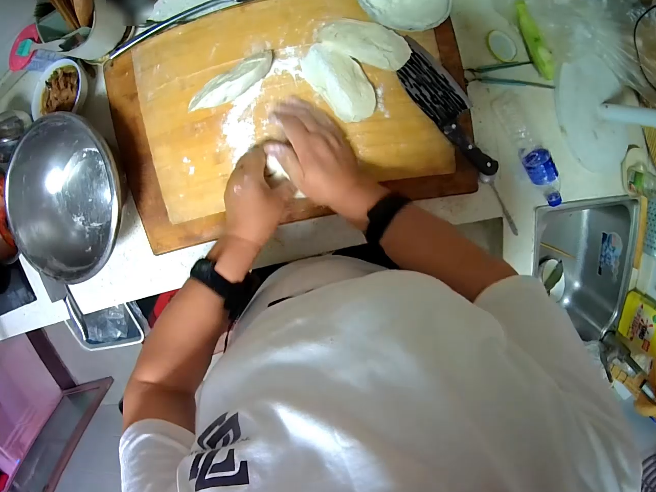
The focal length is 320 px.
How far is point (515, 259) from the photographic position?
56.7 cm

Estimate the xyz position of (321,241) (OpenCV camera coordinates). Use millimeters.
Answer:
(-11, -7, 544)

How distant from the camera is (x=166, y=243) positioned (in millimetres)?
492

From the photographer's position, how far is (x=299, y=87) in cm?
41.0

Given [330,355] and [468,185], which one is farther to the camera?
[468,185]

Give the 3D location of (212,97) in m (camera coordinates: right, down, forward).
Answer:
(-0.149, -0.204, 0.369)

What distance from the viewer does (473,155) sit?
17.07 inches

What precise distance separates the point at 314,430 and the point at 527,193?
1.903 feet

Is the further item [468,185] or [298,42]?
[468,185]

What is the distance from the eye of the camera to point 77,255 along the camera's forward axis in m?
0.466

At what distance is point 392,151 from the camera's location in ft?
1.485

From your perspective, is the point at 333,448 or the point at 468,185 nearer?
the point at 333,448

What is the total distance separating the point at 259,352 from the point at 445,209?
1.350 feet

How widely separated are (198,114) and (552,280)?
1.005m

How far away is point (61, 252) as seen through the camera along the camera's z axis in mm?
454

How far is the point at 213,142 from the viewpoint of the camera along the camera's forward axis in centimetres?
42.6

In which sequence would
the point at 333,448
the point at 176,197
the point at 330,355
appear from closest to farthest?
the point at 333,448, the point at 330,355, the point at 176,197

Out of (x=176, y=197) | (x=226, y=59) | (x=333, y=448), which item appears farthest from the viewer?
(x=176, y=197)

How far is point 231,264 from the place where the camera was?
1.126 feet

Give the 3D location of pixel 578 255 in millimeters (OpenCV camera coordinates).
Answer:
(832, -3, 798)

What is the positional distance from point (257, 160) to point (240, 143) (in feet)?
0.277

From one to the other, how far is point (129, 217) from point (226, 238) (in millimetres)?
286

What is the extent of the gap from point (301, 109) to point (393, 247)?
218 millimetres
